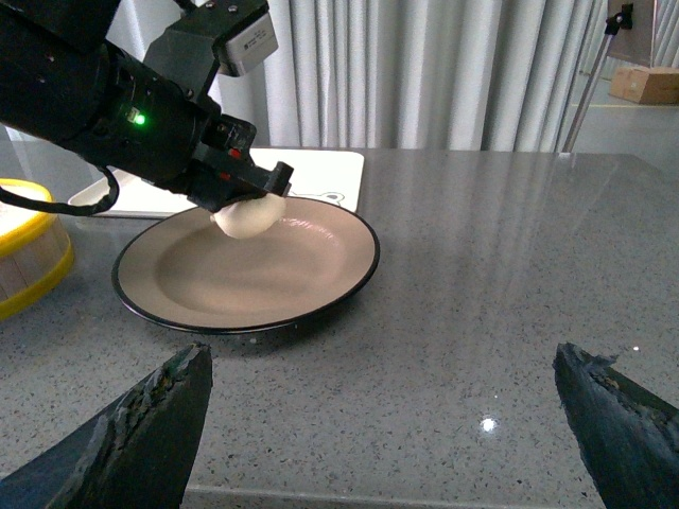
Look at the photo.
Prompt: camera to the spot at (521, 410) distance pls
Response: around 27.7 cm

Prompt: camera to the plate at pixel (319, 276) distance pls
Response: around 37.9 cm

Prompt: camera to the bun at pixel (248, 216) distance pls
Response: around 30.6 cm

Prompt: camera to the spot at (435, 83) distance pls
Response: around 75.7 cm

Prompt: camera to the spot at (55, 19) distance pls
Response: around 17.5 cm

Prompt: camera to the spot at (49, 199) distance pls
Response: around 42.1 cm

